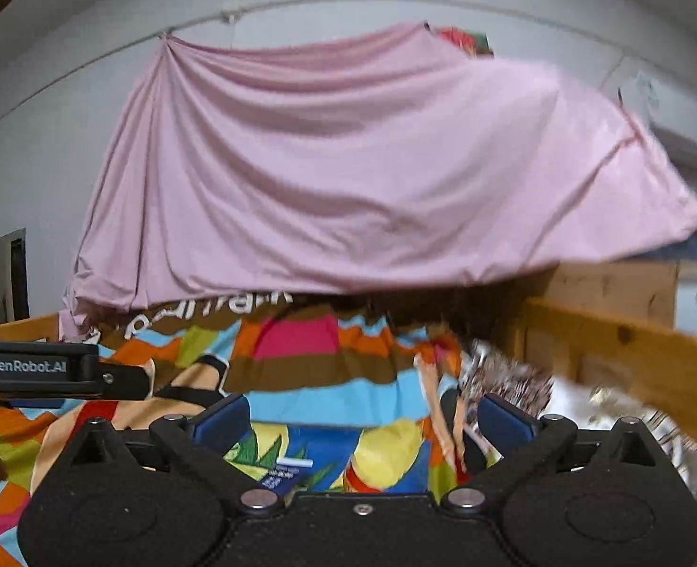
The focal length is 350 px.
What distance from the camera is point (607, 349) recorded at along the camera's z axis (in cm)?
34.5

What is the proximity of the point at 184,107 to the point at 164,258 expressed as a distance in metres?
0.47

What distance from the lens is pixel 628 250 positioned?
1.488 feet

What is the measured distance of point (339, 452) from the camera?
400 millimetres

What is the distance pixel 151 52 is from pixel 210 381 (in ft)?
4.22

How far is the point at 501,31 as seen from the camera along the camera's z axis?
97.4cm

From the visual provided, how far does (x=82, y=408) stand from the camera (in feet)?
1.30

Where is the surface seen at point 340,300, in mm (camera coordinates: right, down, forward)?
(-15, 32, 675)

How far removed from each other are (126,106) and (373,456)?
1.21 m

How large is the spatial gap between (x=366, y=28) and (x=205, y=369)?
1.17 m

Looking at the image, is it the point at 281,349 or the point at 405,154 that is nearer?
the point at 281,349

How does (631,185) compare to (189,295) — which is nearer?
(631,185)

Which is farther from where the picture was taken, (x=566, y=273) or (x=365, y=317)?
(x=365, y=317)

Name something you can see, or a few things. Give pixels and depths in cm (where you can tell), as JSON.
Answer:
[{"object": "dark blue carton", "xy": [284, 475], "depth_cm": 32.6}, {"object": "wooden bed rail", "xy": [642, 344], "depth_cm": 28.0}, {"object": "floral cloth", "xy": [515, 377]}, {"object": "pink sheet", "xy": [359, 175], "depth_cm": 65.6}]

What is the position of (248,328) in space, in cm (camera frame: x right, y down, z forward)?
(-17.5, 7.7, 60.1)

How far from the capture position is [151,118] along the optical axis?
92.6cm

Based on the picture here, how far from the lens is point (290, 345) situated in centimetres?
57.1

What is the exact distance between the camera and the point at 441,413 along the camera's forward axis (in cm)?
42.1
